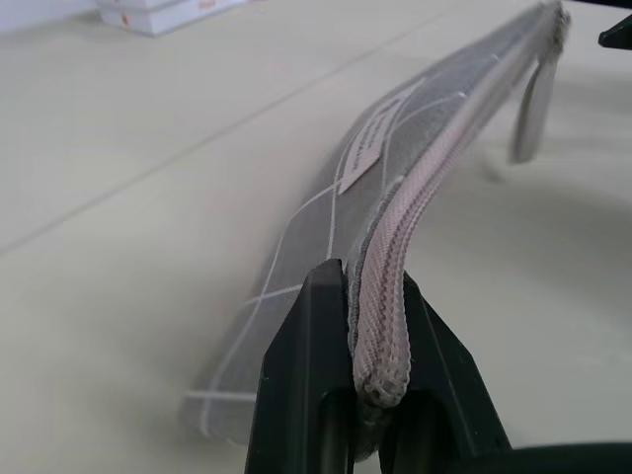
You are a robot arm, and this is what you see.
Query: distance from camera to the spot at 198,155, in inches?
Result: About 10.8 inches.
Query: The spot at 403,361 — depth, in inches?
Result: About 2.3 inches.
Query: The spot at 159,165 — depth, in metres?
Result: About 0.269 metres.
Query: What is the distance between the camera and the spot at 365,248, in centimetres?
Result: About 7.0 centimetres.
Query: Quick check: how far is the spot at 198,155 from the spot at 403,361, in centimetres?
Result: About 24.9 centimetres.
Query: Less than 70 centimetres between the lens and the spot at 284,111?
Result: Yep.
